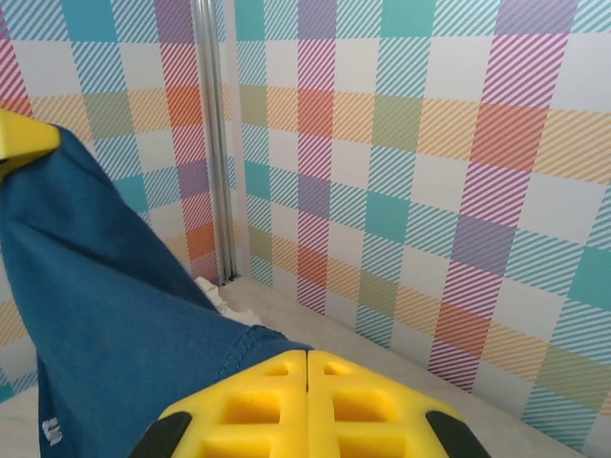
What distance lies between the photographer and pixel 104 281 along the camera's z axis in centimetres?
20.3

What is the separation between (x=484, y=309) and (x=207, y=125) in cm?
72.3

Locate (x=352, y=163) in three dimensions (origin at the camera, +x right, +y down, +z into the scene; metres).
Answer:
(0.099, -0.128, 0.718)

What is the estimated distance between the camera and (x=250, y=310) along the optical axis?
0.850 m

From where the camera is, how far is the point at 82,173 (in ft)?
0.827

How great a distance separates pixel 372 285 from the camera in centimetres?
78.4

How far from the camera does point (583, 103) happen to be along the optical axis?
18.34 inches

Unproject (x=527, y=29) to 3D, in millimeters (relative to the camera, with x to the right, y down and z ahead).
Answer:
(291, -259, 478)

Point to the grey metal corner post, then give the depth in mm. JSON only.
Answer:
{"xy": [211, 142], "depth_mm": 931}

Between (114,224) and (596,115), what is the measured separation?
0.553 meters

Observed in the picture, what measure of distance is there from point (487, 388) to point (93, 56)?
94.6 centimetres

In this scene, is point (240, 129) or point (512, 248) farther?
point (240, 129)

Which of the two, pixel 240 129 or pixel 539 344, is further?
pixel 240 129

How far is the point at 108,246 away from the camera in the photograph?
23.7cm

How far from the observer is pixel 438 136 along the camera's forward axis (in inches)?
23.46

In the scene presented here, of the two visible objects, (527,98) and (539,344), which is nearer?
(527,98)

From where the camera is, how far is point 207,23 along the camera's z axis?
0.813m

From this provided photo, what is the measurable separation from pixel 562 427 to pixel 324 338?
45.0 centimetres
